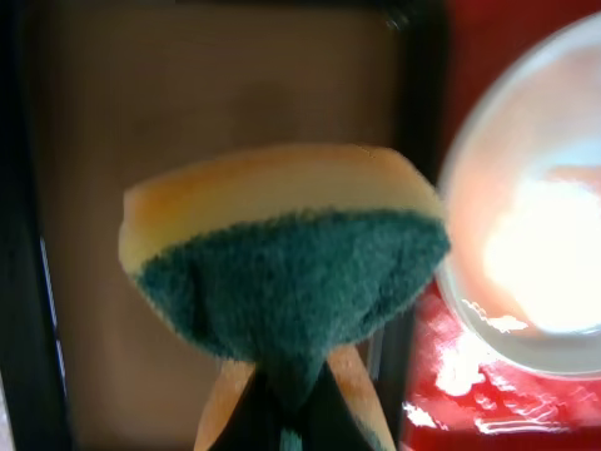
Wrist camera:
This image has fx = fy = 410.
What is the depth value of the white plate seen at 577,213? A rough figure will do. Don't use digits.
twenty-two centimetres
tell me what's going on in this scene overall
a two-tone sponge is pinched in a dark gripper at the bottom of the view, bulging out above the grip. behind it is a brown area with a black border, and to the right a pale round dish sits over a shiny red surface. the background is fairly blurry.
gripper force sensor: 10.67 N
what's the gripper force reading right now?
10.67 N
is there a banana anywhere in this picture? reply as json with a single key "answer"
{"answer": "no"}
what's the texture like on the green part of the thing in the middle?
it looks rough and fuzzy, like a scouring pad.
